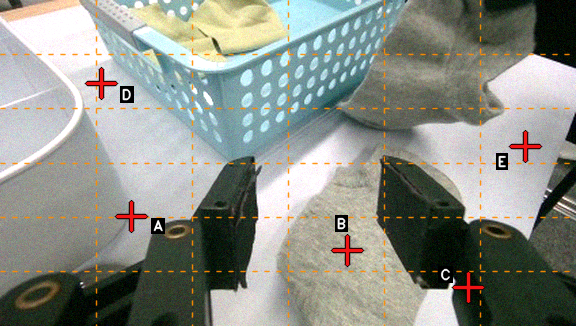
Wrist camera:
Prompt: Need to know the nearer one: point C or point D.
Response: Point C

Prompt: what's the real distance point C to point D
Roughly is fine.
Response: Approximately 301 millimetres

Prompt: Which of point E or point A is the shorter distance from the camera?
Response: Point A

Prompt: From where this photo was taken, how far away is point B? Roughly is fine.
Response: Approximately 171 millimetres

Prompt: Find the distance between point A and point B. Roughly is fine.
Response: Approximately 131 millimetres

